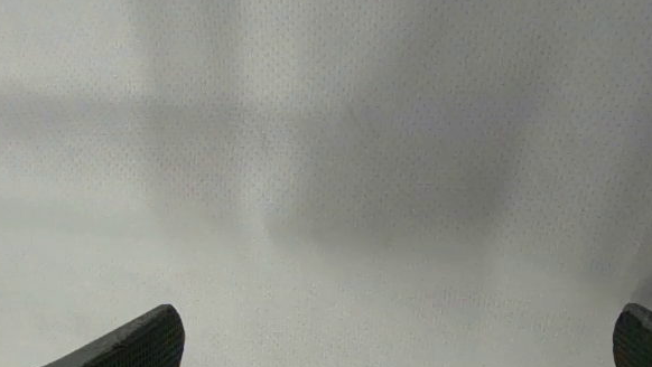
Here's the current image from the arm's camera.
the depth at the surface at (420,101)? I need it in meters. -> Close to 0.147 m.
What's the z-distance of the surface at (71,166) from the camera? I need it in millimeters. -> The camera is 197 mm from the surface at (71,166).
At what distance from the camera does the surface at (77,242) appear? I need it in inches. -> Maybe 8.4 in.
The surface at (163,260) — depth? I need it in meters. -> Around 0.203 m.
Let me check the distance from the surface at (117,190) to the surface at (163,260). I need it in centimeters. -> That's roughly 2.3 cm.
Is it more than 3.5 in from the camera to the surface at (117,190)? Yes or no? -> Yes
